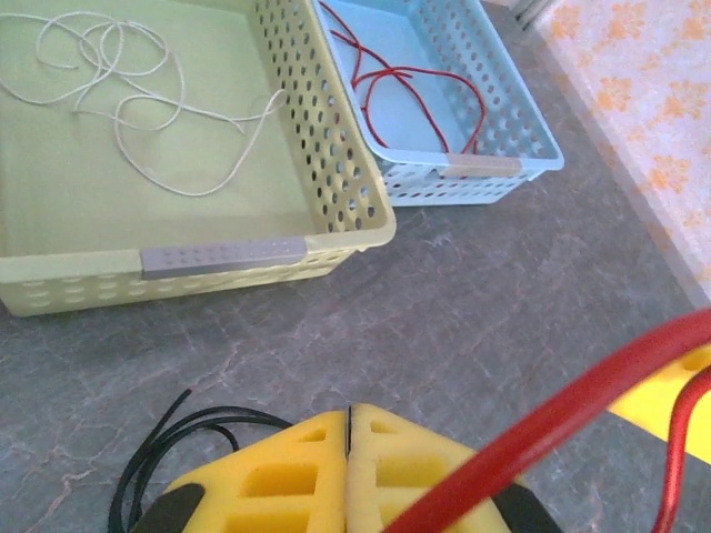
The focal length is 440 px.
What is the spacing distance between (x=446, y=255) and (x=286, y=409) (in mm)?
197

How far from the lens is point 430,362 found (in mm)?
333

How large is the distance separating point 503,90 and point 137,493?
439 millimetres

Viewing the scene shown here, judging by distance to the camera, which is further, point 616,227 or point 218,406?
point 616,227

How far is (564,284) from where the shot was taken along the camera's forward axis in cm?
44.6

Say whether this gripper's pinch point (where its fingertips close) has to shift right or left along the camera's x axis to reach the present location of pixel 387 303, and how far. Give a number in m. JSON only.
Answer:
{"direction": "right", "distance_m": 0.027}

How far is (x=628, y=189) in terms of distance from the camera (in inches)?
23.58

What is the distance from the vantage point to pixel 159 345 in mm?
255

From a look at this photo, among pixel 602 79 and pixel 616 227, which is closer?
pixel 616 227

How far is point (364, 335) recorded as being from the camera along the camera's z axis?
0.32 m

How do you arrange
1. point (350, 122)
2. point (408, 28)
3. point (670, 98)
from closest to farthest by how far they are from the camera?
point (350, 122) < point (408, 28) < point (670, 98)

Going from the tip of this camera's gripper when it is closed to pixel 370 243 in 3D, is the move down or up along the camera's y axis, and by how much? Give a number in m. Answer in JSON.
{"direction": "up", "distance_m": 0.048}

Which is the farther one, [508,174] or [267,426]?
[508,174]

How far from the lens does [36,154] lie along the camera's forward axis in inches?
10.42

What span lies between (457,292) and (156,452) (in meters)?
0.26

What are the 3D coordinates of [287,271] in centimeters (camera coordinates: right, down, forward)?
(-4.1, 0.3, 28.6)

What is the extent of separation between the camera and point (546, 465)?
33.9 centimetres

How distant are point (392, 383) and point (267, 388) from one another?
0.09m

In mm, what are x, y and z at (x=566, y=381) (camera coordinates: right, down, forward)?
(192, 102, 387)

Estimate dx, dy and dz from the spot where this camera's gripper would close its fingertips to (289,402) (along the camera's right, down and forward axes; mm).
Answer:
(-39, 50, 181)

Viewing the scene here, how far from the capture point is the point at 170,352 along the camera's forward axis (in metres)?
0.26

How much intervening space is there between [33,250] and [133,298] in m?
0.06

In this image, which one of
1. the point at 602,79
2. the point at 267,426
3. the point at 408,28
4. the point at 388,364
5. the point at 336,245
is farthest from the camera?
the point at 602,79

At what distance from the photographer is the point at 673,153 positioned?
1.927 ft

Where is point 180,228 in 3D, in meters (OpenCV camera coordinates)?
(-0.112, -0.026, 0.288)

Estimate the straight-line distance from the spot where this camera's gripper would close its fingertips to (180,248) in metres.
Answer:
0.14

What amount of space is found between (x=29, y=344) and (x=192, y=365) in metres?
0.08
